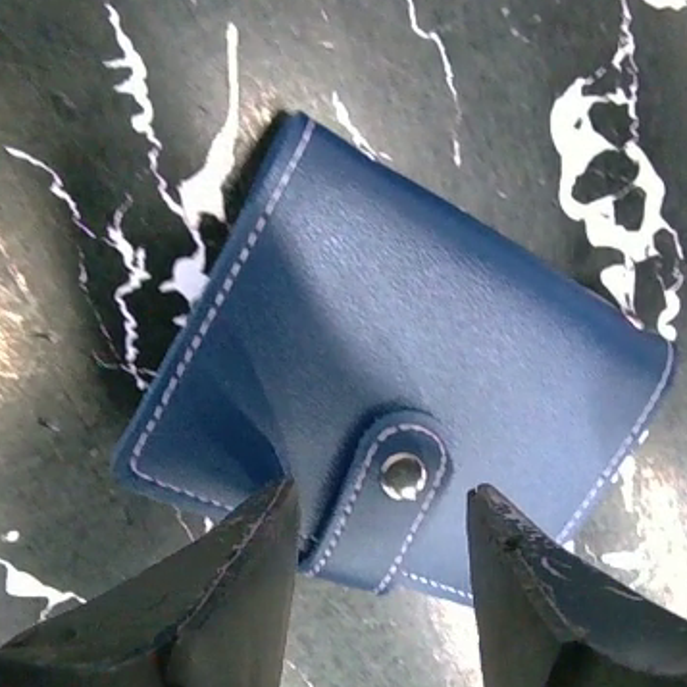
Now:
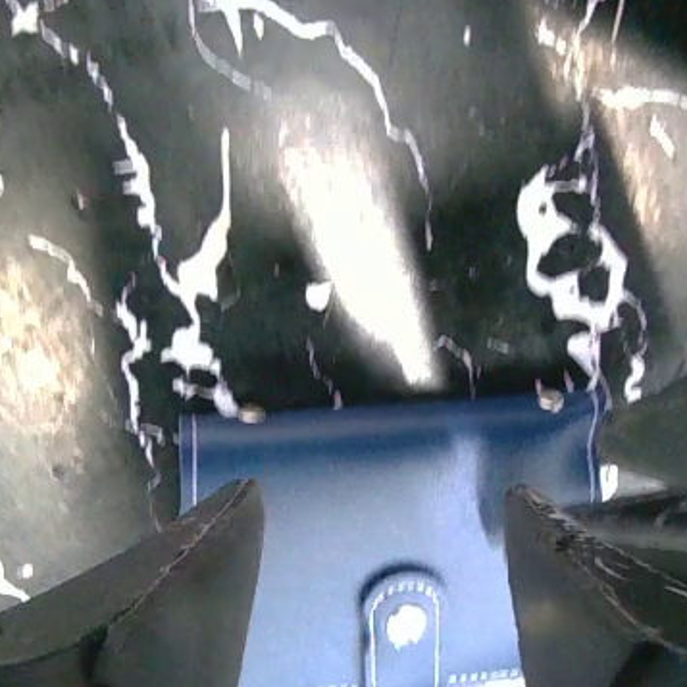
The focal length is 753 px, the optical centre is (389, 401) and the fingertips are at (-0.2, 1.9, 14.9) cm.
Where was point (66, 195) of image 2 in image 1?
[49, 96]
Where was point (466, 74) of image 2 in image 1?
out of view
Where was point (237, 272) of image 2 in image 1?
[245, 191]
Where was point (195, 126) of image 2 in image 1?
[197, 17]
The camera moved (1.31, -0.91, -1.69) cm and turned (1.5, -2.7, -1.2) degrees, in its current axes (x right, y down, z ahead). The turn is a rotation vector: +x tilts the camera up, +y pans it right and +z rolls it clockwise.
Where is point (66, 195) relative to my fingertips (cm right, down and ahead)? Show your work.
In image 1: (49, 96)
Lens distortion: small
Without the rotation = (49, 96) rotated by (-1.5, 2.7, 1.2) degrees = (100, 118)
Parallax in y = 118 - 195 = -77 px
Pixels from centre = 118 - 401 = -283 px
Depth = (focal length · move down - pixels from centre · move ahead) / parallax = (753 · (-0.91) - (-283) · (-1.69)) / (-77) = (-685.23 - 478.27) / (-77) = -1163.5 / (-77) = 15.1 cm
Right of the camera = (x - centre x) · depth / focal length = (66 - 389) · 15.1 / 753 = -6.5 cm
Down from the camera = (y - centre y) · depth / focal length = (195 - 401) · 15.1 / 753 = -4.1 cm
Offset = (right, down, depth) - fingertips = (-6.5, -4.1, 15.1) - (-0.2, 1.9, 14.9) = (-6.3, -6.0, 0.2) cm
Between the fingers? no
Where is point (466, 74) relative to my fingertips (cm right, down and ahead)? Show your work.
In image 1: out of view, so can't triangulate
Depth by eye ≈ 16.2 cm
Right of the camera = (x - centre x) · depth / focal length = (466 - 389) · 16.2 / 753 = 1.7 cm
Down from the camera = (y - centre y) · depth / focal length = (74 - 401) · 16.2 / 753 = -7.0 cm
Offset = (right, down, depth) - fingertips = (1.7, -7.0, 16.2) - (-0.2, 1.9, 14.9) = (1.9, -8.9, 1.3) cm
Between the fingers? no
